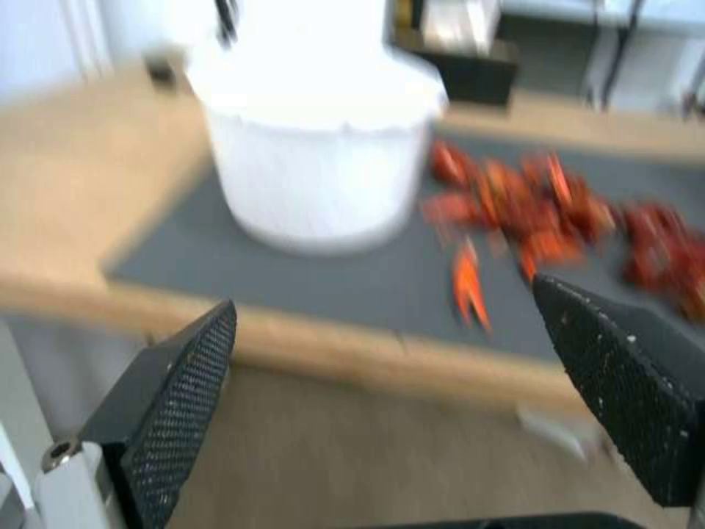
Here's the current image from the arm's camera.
the surface at [610, 496] z-depth	104 cm
nearer the camera, the surface at [391, 428] or the surface at [211, 178]	The surface at [211, 178]
dist the surface at [211, 178] to the surface at [438, 355]	30 cm
the surface at [610, 496] distance from the surface at [250, 447]	106 cm
